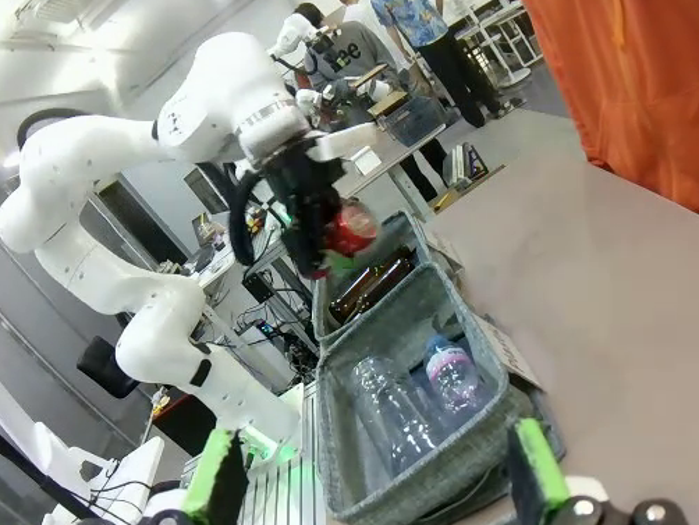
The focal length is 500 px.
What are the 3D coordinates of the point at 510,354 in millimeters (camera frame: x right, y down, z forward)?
(176, 99, 523)

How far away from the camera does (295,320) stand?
2605 mm

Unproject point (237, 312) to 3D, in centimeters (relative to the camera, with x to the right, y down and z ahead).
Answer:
(-57.6, 25.3, 252.5)

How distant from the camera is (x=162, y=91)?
5.118 metres

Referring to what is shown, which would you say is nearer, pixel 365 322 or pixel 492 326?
pixel 492 326

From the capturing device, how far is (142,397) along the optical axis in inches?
169.78

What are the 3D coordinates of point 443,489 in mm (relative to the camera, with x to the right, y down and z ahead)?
(83, 201, 410)

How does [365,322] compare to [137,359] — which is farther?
[137,359]

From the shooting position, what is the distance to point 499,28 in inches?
186.44

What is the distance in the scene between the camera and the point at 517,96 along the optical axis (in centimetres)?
426.6

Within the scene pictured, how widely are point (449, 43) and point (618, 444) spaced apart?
4427 mm

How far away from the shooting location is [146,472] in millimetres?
1029

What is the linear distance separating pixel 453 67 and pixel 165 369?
414.4 cm

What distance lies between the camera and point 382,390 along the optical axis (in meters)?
0.676

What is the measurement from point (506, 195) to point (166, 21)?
4.212 metres

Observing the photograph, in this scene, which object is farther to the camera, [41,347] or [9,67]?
[41,347]

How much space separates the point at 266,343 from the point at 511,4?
4024 millimetres

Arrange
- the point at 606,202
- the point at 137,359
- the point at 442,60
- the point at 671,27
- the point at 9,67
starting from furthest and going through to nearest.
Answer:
the point at 442,60
the point at 9,67
the point at 137,359
the point at 606,202
the point at 671,27

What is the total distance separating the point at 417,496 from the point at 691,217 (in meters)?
0.477

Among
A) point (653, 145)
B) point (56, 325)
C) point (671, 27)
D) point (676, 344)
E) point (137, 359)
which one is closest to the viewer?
point (676, 344)

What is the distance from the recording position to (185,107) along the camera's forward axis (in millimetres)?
606

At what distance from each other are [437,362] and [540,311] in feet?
0.517

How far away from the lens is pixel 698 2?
42.3 cm
